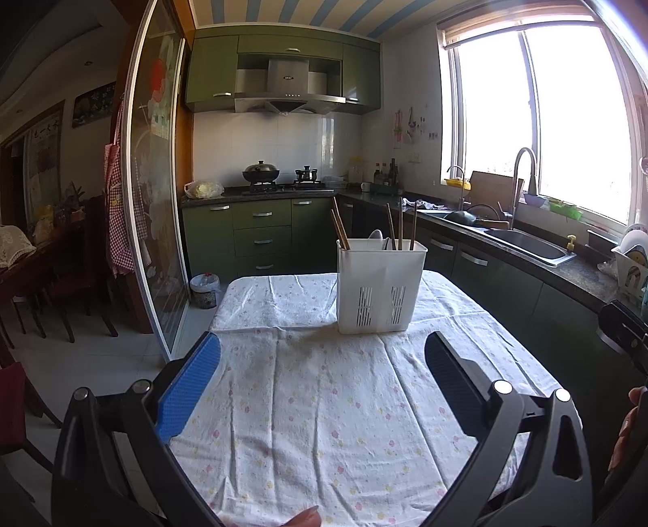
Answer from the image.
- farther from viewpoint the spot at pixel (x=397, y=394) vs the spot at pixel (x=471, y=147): the spot at pixel (x=471, y=147)
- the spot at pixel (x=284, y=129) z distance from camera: 7.1 ft
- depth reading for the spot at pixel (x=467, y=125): 4.4 ft
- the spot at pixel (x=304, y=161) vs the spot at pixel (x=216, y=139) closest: the spot at pixel (x=216, y=139)
